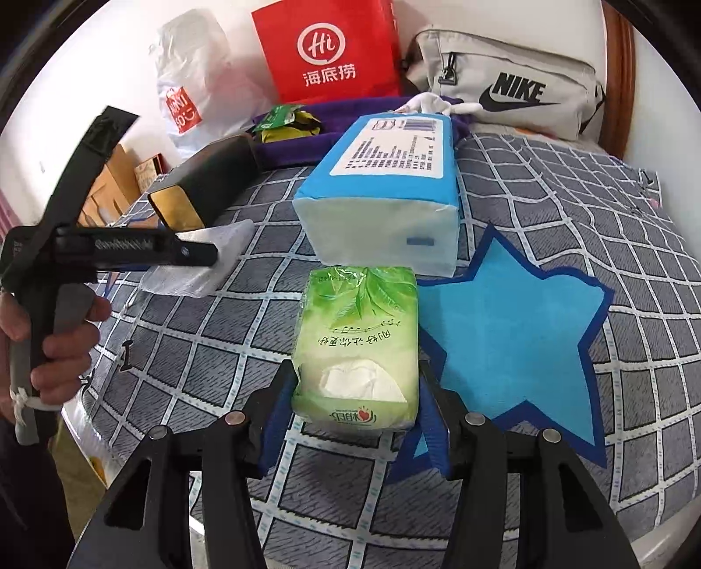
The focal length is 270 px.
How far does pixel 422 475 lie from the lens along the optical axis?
9.2cm

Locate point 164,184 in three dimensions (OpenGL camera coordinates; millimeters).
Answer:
(-203, 120, -213)

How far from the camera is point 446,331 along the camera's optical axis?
133 millimetres

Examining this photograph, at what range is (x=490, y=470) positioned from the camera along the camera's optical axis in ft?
0.171

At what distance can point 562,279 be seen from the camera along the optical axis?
0.131 metres

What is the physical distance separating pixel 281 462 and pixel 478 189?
247mm

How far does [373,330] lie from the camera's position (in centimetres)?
11.6

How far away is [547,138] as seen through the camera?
0.295 meters

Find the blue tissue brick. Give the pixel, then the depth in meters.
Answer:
(386, 192), 0.127 meters

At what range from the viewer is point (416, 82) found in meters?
0.347

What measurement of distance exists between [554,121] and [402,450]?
1.668 ft

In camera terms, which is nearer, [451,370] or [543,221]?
[451,370]

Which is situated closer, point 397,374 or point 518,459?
point 518,459

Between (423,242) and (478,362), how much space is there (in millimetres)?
69

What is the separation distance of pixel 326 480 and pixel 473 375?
83 mm

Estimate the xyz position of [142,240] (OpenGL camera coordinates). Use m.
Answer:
(-0.124, 0.034, -0.118)

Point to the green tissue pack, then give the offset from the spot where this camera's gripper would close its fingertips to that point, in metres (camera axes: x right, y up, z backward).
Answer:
(357, 346), offset (0.000, 0.016, 0.017)

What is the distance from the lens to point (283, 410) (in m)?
0.090

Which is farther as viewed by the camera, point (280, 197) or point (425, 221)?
point (280, 197)
